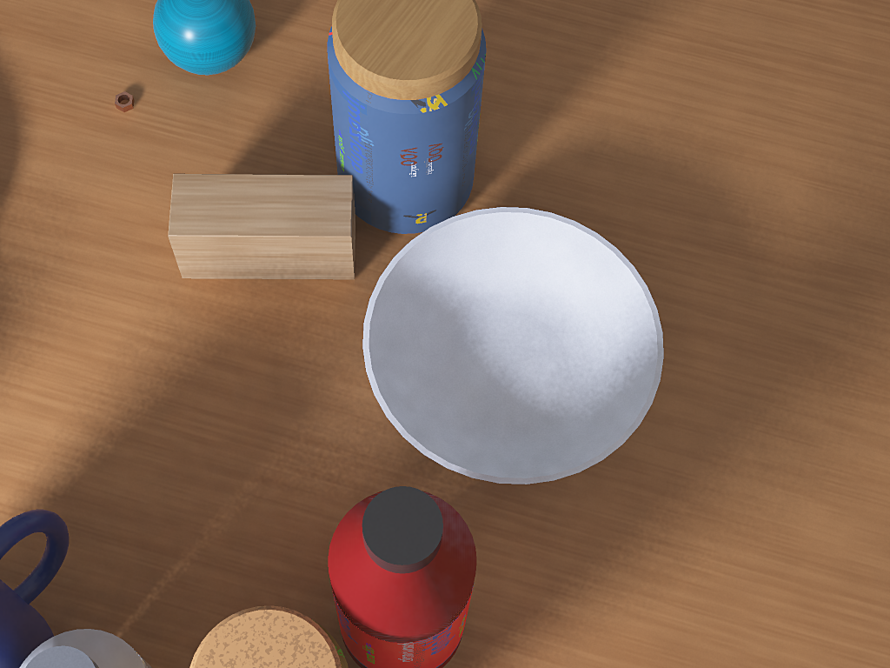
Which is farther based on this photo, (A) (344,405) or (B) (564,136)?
(B) (564,136)

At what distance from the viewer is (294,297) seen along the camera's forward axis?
2.364ft

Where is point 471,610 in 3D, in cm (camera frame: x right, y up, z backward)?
(1.3, -13.5, -65.6)

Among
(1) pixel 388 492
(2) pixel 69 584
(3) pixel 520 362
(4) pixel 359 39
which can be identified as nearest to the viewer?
(1) pixel 388 492

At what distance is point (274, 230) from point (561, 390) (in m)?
0.17

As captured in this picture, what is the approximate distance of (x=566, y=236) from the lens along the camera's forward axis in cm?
70.4

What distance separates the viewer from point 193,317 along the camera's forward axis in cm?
71.4

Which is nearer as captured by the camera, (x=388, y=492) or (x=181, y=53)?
(x=388, y=492)

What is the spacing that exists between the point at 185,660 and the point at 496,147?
326mm

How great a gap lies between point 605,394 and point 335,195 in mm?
172

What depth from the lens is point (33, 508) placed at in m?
0.67

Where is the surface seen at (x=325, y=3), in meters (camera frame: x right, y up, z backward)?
(-0.071, 0.196, -0.798)

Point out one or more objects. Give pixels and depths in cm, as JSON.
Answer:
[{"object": "jar", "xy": [407, 106], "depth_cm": 62.2}, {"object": "block", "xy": [263, 226], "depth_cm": 68.1}]

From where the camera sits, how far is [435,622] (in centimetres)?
53.3

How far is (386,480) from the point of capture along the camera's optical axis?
0.68 meters

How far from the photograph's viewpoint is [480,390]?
69.8 cm

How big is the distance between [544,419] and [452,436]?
0.05 meters

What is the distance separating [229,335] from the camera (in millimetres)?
711
